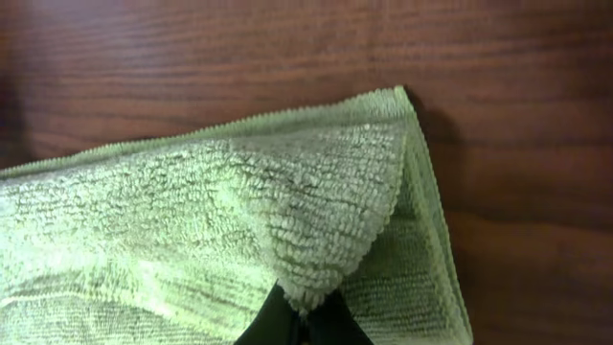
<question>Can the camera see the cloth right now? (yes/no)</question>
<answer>yes</answer>
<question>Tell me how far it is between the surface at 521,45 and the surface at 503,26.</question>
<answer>I'd say 0.4 inches.</answer>
